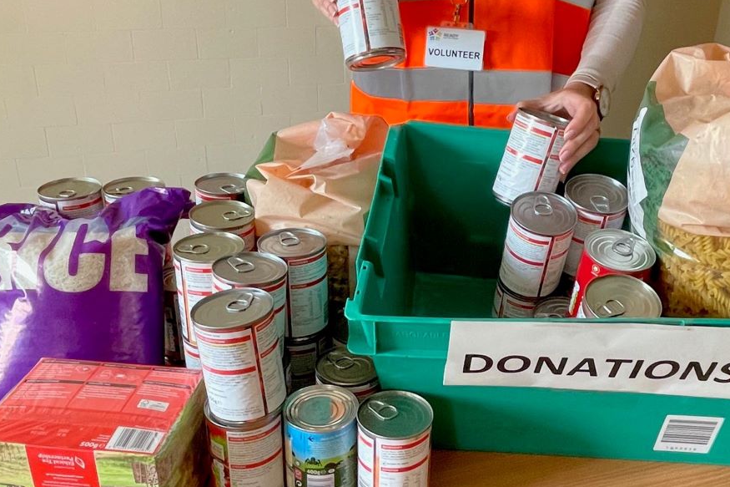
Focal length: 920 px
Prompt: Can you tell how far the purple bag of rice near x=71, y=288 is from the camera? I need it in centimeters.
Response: The camera is 91.9 cm from the purple bag of rice near x=71, y=288.

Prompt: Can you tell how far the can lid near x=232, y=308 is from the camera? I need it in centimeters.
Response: The camera is 80.5 cm from the can lid near x=232, y=308.

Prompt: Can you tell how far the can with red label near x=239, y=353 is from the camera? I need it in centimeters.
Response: The camera is 78.2 cm from the can with red label near x=239, y=353.

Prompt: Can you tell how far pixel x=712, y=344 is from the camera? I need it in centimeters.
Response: The camera is 82.4 cm from pixel x=712, y=344.

